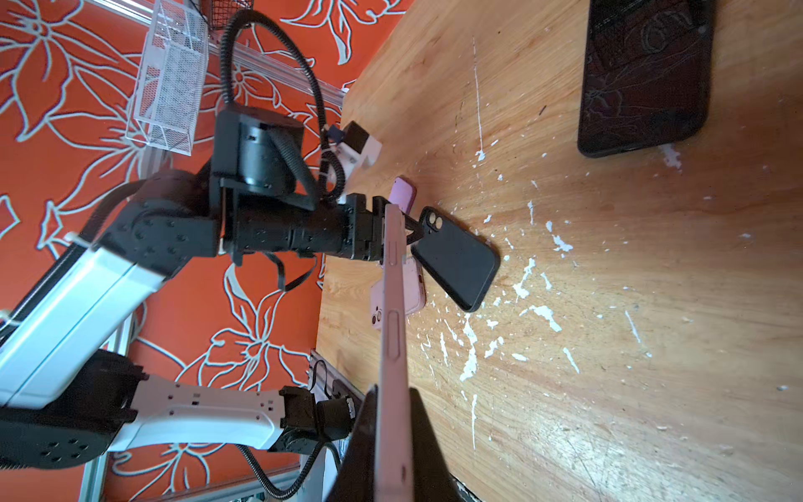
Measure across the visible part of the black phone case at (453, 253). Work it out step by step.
Real size ≈ 7.8 cm
Edge pixels: (435, 280), (469, 232)
Apparent size = √((469 − 435)² + (280 − 232)²) = 59 px
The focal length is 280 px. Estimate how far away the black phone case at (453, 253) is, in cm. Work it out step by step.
Depth = focal length × real size / apparent size = 280 × 7.8 / 59 = 37.0 cm
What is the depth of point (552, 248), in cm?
25.2
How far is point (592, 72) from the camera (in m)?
0.235
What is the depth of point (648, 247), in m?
0.195
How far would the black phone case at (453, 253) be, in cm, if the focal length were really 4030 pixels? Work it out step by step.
Depth = focal length × real size / apparent size = 4030 × 7.8 / 59 = 532.8 cm
